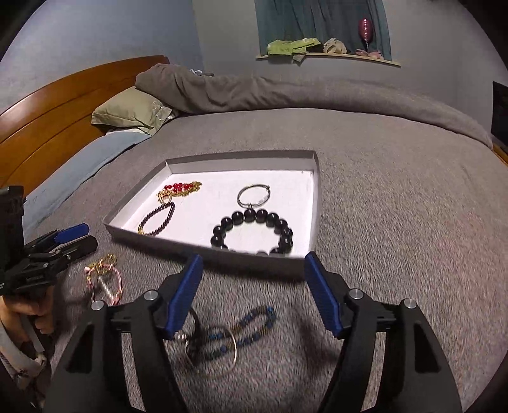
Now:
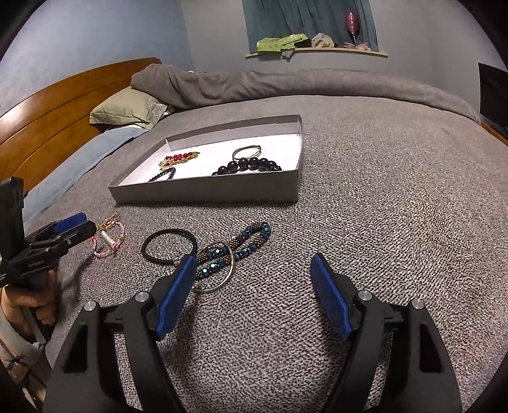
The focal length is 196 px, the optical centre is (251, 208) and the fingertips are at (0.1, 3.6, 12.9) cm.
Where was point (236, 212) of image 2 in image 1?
[240, 285]
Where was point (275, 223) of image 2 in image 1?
[281, 306]
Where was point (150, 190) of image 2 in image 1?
[147, 240]
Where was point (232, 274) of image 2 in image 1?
[235, 362]
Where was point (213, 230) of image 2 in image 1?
[215, 306]
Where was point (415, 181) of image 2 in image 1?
[432, 258]
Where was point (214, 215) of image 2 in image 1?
[217, 285]
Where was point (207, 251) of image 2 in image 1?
[209, 332]
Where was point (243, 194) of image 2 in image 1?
[248, 267]
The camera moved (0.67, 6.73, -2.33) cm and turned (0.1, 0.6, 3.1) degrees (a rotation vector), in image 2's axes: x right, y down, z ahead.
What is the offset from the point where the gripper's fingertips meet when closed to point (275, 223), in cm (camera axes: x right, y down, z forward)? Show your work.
Match in image 1: (281, 306)
Lens distortion: too large to triangulate
Estimated depth ~ 16.9 cm
Right of the camera = (x - centre x) * depth / focal length = (275 - 251) * 16.9 / 196 = 2.1 cm
Down from the camera = (y - centre y) * depth / focal length = (223 - 208) * 16.9 / 196 = 1.3 cm
From the fingertips = (right, down, depth) - fingertips = (2.1, 1.3, 16.9) - (0.1, 3.6, 12.9) = (2.0, -2.3, 4.0) cm
Would the fingertips close on that exact spot? no
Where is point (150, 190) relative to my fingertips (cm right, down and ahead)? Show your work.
Match in image 1: (147, 240)
Lens distortion: too large to triangulate
Estimated depth ~ 22.2 cm
Right of the camera ~ -12.6 cm
Down from the camera ~ -2.2 cm
From the fingertips = (right, down, depth) - fingertips = (-12.6, -2.2, 22.2) - (0.1, 3.6, 12.9) = (-12.7, -5.8, 9.3) cm
Would the fingertips close on that exact spot? no
